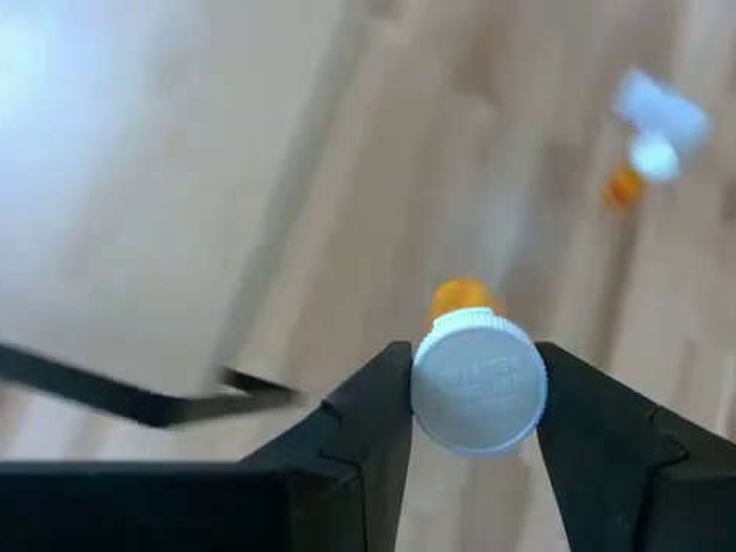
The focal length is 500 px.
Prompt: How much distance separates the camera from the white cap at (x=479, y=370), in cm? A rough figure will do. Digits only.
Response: 9

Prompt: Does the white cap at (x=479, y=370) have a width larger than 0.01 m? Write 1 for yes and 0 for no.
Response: 1

